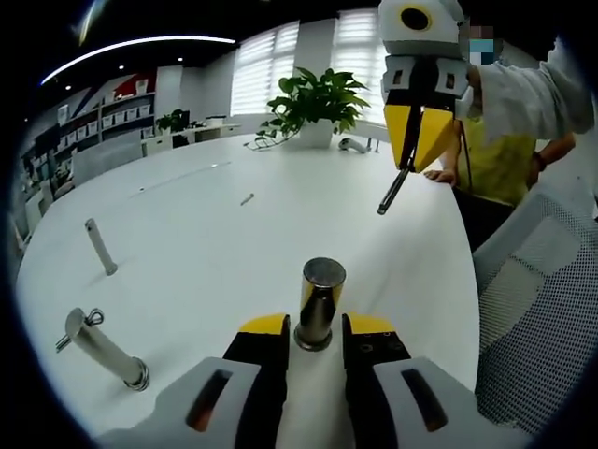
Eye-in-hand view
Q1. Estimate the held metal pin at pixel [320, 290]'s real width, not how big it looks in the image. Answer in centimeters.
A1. approx. 1.8 centimeters

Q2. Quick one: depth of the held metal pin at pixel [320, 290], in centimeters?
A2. approx. 8.5 centimeters

